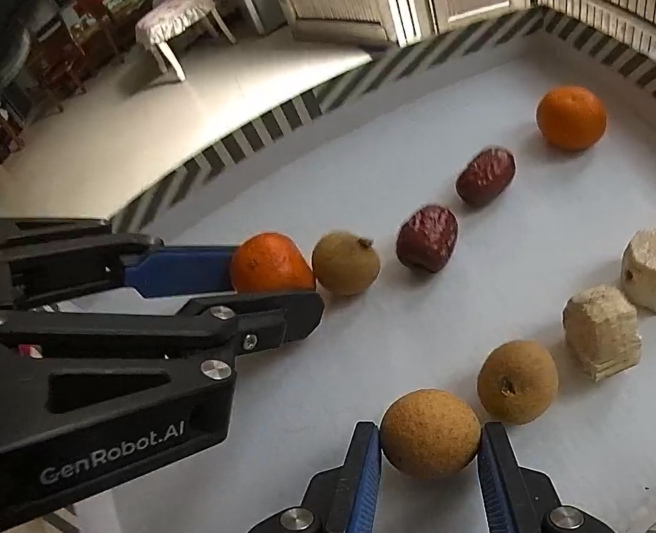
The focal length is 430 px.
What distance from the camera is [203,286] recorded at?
16.1cm

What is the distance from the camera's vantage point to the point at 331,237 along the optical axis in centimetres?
15.8

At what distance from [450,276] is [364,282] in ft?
0.11

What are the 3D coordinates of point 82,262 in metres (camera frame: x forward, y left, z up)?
(0.133, 0.086, 0.004)

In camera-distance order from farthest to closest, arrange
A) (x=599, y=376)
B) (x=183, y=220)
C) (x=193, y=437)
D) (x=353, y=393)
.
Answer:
1. (x=183, y=220)
2. (x=353, y=393)
3. (x=599, y=376)
4. (x=193, y=437)

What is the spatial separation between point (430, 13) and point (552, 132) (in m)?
1.87

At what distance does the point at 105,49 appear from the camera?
3.53 meters

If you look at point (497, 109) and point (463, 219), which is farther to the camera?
point (497, 109)

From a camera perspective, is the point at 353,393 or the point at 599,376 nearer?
the point at 599,376

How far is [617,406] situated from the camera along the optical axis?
4.28 inches

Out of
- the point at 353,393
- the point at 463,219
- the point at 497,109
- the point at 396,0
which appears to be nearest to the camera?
the point at 353,393

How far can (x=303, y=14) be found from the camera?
207.6cm

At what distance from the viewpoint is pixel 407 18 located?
1.65 meters

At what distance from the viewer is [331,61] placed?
6.171 feet

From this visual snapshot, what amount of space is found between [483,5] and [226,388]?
2.15 m

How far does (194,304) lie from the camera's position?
0.12m

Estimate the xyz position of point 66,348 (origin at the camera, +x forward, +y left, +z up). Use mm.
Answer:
(83, 60, -15)

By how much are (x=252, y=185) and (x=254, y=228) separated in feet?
0.10

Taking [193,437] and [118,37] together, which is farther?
[118,37]

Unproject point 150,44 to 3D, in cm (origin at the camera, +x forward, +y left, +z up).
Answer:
(220.6, 112.2, 133.7)

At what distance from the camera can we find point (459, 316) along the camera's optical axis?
147mm

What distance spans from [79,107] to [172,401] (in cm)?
420.2

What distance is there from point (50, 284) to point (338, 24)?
83.07 inches
